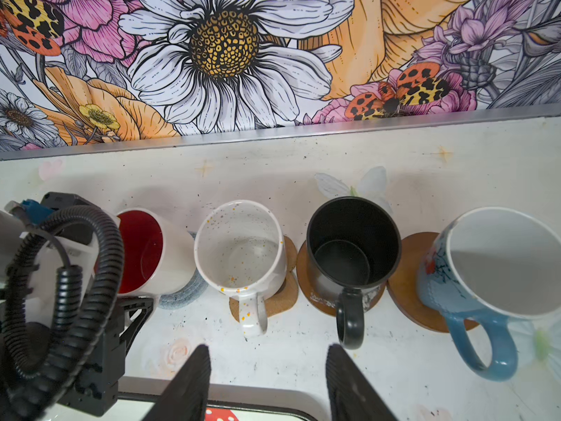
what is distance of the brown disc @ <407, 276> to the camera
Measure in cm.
28.6 cm.

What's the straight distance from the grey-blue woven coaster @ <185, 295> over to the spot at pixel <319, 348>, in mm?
182 mm.

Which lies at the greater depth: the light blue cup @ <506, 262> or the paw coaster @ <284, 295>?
The paw coaster.

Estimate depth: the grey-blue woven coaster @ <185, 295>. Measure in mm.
306 mm.

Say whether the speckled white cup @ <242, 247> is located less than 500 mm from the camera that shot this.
Yep.

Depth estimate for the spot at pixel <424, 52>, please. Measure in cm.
34.7 cm.

